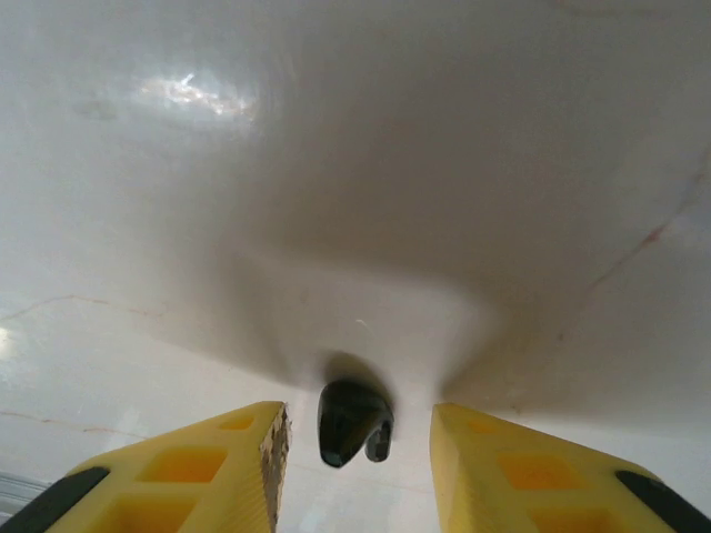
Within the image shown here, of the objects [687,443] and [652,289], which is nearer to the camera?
[652,289]

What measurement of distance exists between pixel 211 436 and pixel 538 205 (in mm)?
63

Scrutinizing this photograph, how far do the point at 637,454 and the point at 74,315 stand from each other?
0.425ft

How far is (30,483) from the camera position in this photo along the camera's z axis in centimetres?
20.2

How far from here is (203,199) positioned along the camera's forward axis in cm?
6.6

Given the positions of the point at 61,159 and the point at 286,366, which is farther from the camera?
the point at 286,366

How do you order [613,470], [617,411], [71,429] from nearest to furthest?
[613,470]
[617,411]
[71,429]

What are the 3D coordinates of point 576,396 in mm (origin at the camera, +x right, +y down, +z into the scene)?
(45, 26, 86)

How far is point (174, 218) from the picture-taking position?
0.228 ft

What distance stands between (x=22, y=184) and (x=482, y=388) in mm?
91

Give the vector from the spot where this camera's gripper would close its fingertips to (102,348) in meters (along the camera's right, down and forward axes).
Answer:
(-0.060, -0.014, 0.008)

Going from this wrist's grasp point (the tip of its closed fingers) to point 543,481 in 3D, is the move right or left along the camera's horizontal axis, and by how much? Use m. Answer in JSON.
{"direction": "right", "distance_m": 0.029}

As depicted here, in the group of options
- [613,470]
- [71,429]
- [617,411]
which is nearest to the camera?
[613,470]

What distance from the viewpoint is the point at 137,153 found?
0.203 feet

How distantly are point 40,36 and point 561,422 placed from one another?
11.1 centimetres

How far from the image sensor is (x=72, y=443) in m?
0.15

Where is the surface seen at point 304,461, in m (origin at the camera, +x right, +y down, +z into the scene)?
(-0.014, 0.059, 0.130)

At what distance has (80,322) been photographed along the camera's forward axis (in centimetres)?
9.6

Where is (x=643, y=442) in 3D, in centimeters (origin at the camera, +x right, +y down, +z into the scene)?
(6.4, 3.9, 9.4)

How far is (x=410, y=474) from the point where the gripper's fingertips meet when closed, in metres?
0.04

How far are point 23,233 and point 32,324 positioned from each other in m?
0.03

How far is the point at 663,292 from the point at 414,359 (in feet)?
0.14

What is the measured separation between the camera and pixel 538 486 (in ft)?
0.22

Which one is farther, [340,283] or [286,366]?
[286,366]

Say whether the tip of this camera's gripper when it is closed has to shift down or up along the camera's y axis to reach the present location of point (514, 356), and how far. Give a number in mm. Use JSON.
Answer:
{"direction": "up", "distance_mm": 17}

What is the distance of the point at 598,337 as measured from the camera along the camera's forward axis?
7.4cm

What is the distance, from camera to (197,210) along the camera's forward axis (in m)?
0.07
